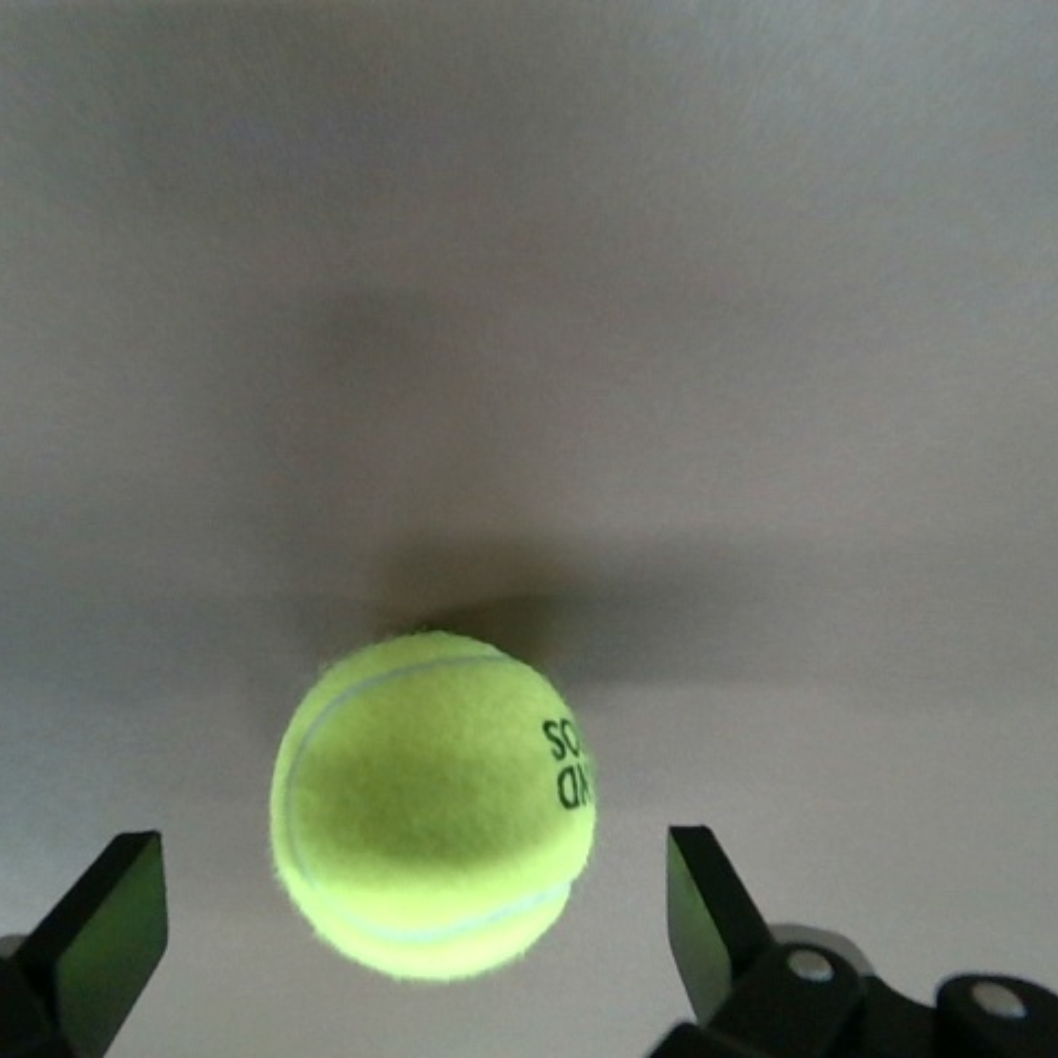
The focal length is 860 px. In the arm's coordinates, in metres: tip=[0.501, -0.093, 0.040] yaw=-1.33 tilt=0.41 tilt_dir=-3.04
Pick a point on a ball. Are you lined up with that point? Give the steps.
Ball: at (435, 805)
Spot straight below the gripper: (416, 842)
Offset right in the picture ≈ 0.004 m
Offset up in the picture ≈ 0.017 m
Picture right, in the arm's axes = (cos(yaw), sin(yaw)) = (cos(-1.33), sin(-1.33)) = (0.238, -0.971)
Picture up, in the arm's axes = (-sin(yaw), cos(yaw)) = (0.971, 0.238)
Move = offset right × picture right + offset up × picture up = 0.004 × (0.238, -0.971) + 0.017 × (0.971, 0.238) = (0.017, 0.000) m
New position = tip + move = (0.501, -0.093) + (0.017, 0.000) = (0.518, -0.093) m
Distance to move = √(0.017² + 0.000²) = 0.017 m
Lined up (within 0.02 m)? 0.017 < 0.02, so yes
